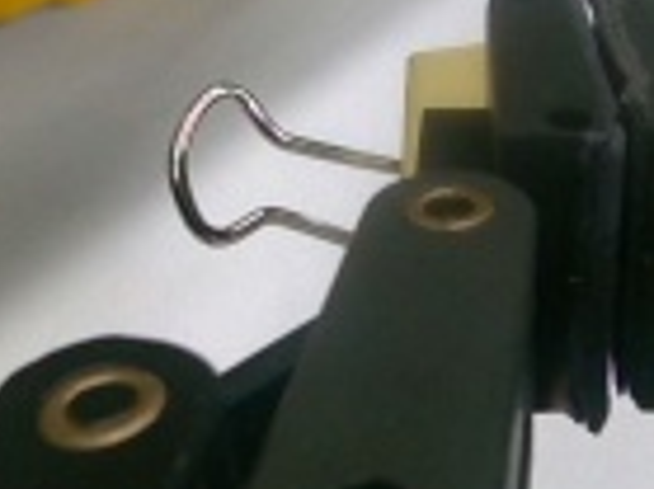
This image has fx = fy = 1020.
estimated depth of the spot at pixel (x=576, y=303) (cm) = 9.2
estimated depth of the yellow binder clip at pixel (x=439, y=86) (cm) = 10.8
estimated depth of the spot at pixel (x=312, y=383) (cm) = 6.5
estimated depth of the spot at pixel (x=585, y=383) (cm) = 9.5
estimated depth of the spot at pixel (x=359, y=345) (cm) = 6.8
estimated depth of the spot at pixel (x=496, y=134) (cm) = 8.9
